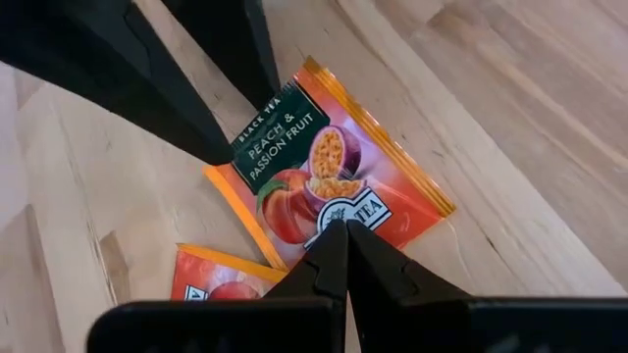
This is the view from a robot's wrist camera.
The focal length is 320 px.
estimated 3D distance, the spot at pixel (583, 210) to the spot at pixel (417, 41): 75 millimeters.
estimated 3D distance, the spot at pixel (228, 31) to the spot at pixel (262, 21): 15 millimeters.
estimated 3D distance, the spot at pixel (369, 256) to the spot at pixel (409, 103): 61 millimeters.
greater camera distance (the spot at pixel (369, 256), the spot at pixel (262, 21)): The spot at pixel (262, 21).
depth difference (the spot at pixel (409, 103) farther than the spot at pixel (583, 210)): 23 millimeters.
